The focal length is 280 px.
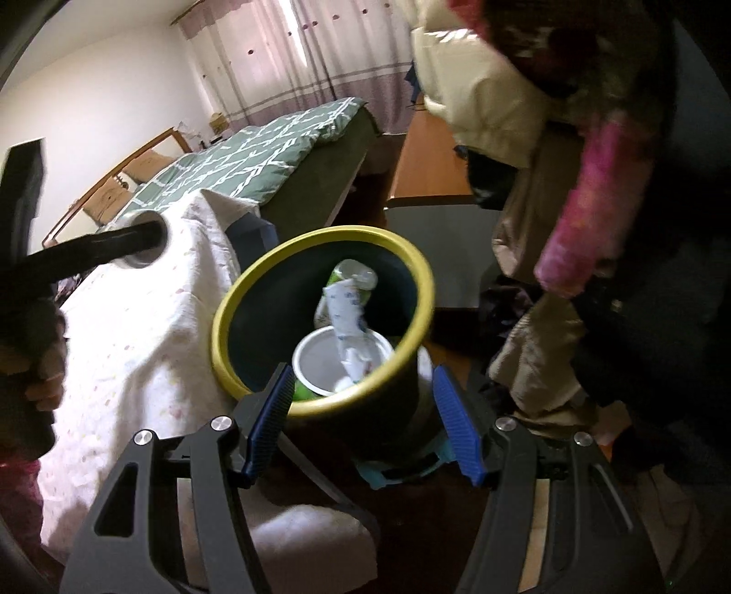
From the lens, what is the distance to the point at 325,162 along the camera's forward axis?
123.0cm

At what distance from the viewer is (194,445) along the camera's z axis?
60mm

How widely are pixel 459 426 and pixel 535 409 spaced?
0.46 meters

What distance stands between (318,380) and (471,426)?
0.22m

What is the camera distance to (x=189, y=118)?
2.35 meters

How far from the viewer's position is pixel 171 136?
2137mm

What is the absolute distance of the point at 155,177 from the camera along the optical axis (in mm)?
1796

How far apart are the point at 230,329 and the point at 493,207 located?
1.248 feet

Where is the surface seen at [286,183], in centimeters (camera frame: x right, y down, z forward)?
(-28.5, -43.4, 96.7)

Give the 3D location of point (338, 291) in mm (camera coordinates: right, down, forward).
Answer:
(-24, -8, 286)

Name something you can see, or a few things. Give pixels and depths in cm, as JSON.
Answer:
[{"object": "white bowl", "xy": [320, 361], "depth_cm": 28.4}, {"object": "crumpled wrapper", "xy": [350, 311], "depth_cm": 28.0}, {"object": "green bottle", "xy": [352, 274], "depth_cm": 32.1}]

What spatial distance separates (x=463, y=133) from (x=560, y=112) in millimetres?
97

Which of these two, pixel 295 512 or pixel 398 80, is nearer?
pixel 295 512

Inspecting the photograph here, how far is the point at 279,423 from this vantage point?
93mm

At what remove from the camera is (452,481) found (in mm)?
660

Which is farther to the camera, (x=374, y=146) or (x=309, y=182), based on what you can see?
(x=374, y=146)

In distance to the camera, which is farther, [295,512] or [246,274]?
[246,274]

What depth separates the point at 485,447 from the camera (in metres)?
0.07
